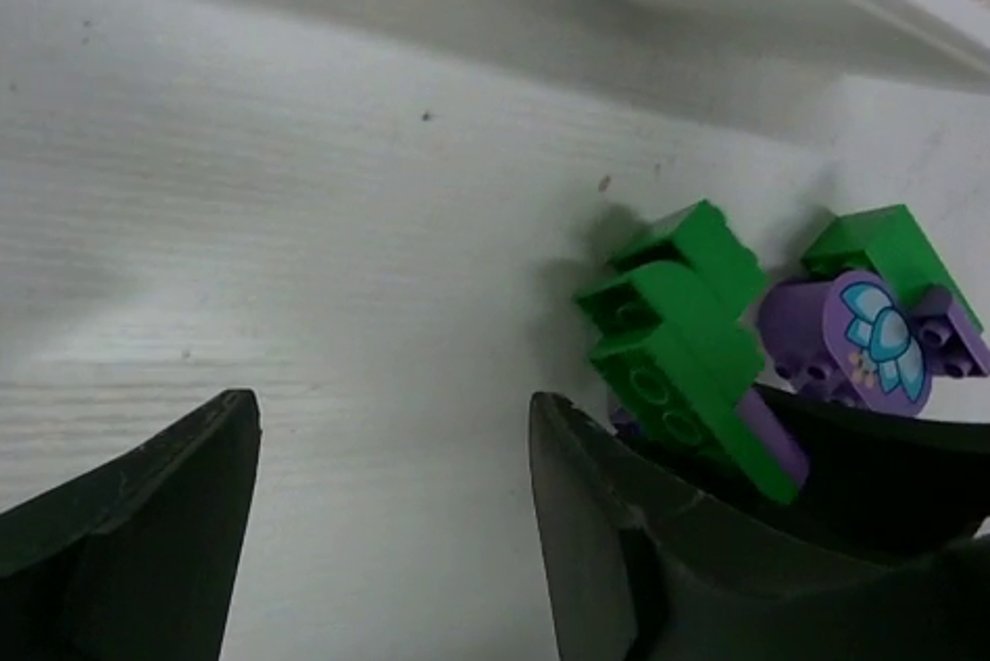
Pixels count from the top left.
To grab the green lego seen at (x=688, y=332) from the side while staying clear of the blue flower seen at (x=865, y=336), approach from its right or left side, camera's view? Left
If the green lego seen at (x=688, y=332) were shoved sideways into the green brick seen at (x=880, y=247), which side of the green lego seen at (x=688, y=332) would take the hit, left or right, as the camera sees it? Right
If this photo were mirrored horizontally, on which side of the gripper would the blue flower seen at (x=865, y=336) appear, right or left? Left
